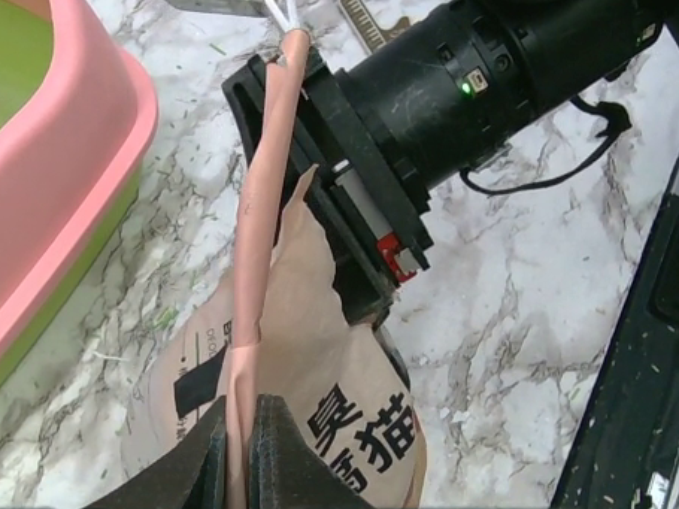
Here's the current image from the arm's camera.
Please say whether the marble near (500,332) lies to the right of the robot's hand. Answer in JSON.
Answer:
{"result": true}
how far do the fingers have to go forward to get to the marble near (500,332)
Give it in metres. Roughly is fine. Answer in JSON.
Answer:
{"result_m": 0.18}
